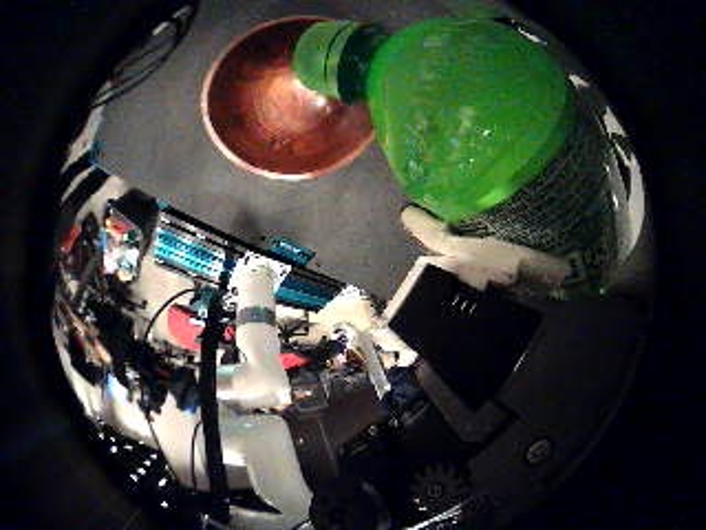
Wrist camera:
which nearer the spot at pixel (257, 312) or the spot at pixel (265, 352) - The spot at pixel (265, 352).
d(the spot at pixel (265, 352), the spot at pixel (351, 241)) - 30.4 cm.
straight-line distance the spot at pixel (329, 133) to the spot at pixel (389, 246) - 27.4 cm.
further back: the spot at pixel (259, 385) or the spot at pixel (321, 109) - The spot at pixel (259, 385).
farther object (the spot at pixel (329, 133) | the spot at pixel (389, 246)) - The spot at pixel (389, 246).
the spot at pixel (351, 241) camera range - 35.7 cm.
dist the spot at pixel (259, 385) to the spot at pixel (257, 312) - 16.7 cm.
